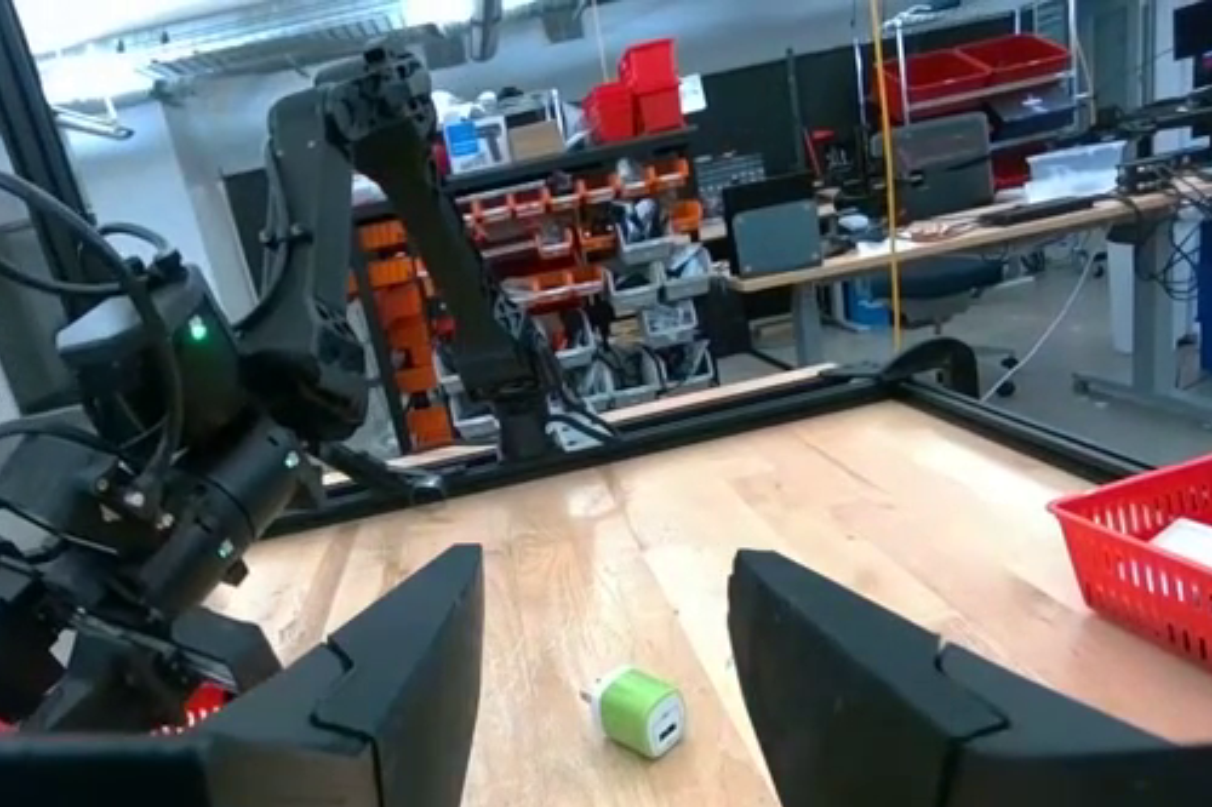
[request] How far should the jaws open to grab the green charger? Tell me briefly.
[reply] The span of the green charger from edge to edge is 0.046 m.
